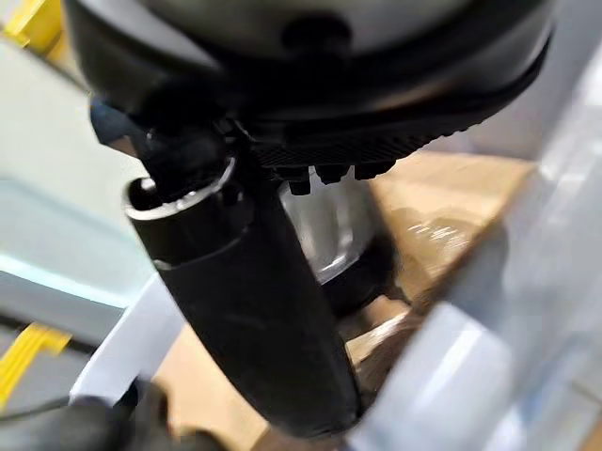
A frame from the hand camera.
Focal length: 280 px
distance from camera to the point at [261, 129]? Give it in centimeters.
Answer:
Approx. 6.2 centimeters
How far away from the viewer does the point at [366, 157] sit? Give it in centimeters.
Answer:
Approx. 7.5 centimeters
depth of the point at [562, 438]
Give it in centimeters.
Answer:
Approx. 12.2 centimeters
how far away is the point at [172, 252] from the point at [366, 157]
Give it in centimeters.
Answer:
Approx. 5.3 centimeters
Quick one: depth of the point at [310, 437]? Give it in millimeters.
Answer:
Approx. 89 millimeters
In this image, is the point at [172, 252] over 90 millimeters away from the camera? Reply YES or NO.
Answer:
NO
